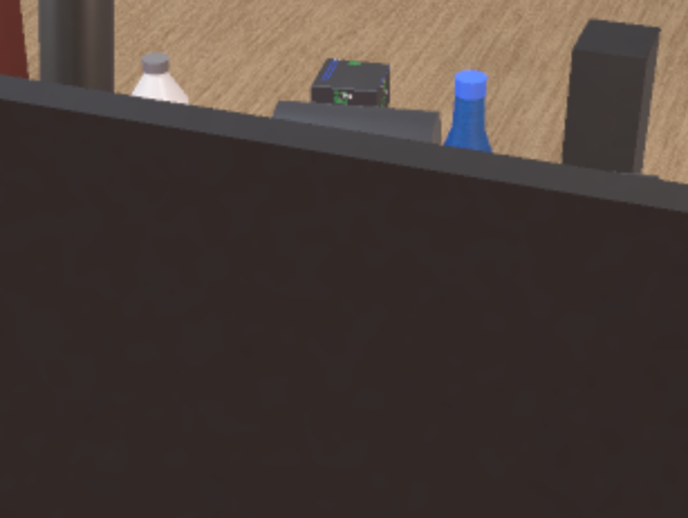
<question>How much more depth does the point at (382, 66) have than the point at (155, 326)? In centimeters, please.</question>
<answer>94.1</answer>
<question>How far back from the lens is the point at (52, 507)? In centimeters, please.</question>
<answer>68.7</answer>
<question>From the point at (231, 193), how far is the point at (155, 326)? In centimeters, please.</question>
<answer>7.8</answer>
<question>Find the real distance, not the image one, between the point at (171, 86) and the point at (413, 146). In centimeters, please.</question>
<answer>111.7</answer>
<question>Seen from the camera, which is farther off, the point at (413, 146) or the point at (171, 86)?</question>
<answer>point at (171, 86)</answer>
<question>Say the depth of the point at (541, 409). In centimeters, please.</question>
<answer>56.6</answer>
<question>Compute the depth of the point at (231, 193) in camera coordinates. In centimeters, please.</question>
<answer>56.4</answer>
